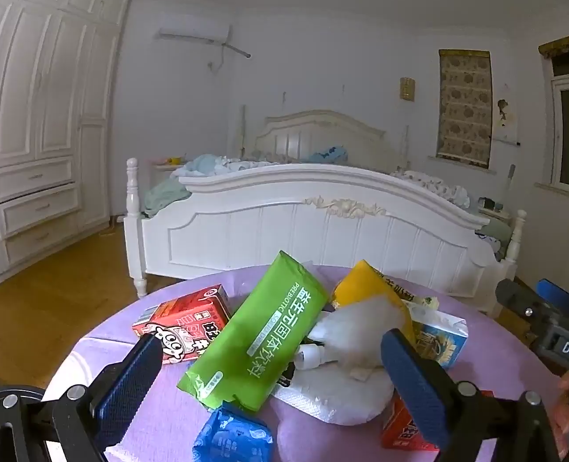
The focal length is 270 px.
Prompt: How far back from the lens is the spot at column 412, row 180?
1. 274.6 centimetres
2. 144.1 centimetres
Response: 2

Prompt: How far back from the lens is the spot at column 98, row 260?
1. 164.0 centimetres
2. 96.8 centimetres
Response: 1

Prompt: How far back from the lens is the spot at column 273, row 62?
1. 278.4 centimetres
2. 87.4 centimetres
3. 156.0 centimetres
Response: 1

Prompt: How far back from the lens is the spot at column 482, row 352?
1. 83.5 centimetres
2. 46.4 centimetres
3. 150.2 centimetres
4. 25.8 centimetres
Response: 4

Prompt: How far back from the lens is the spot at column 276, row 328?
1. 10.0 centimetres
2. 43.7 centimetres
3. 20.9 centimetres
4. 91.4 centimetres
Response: 3

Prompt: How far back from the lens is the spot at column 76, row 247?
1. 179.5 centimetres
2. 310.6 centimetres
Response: 1

